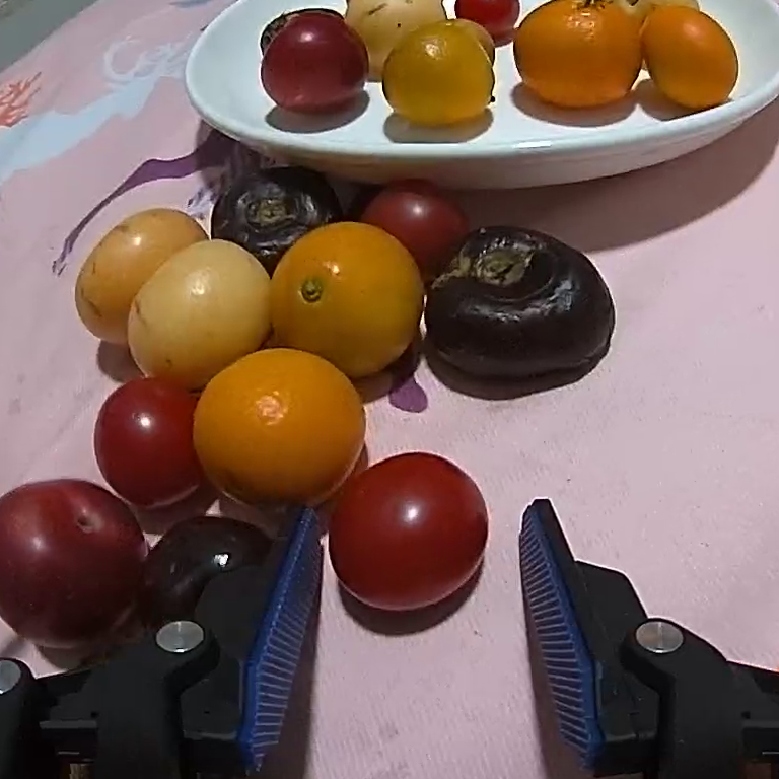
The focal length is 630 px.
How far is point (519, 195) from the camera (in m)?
0.192
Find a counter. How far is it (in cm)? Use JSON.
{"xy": [772, 381], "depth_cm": 13.7}
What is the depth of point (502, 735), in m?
0.101
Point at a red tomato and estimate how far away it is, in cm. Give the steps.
Position in the image: (408, 530)
Edge pixels: (328, 532), (488, 532)
Size in pixels = 488 - 328 = 160 px
True size: about 3.0 cm
Distance = focal length * true size / size in pixels = 630 * 3.0 / 160 = 11.8 cm
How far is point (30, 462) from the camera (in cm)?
15.9
